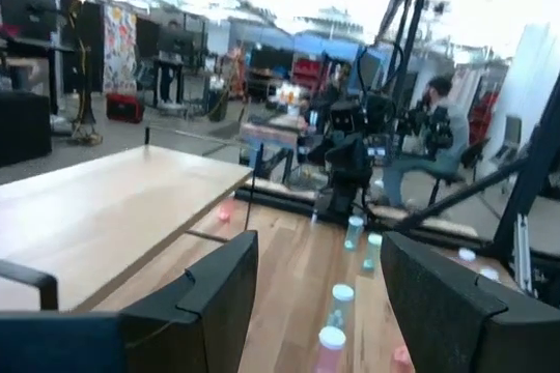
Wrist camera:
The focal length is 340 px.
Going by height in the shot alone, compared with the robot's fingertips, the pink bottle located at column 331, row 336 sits lower.
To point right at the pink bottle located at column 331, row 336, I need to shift 2.6 centimeters to the right and 20.2 centimeters down.
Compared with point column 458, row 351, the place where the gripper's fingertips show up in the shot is higher.
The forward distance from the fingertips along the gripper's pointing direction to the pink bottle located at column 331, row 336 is 17.3 centimeters.
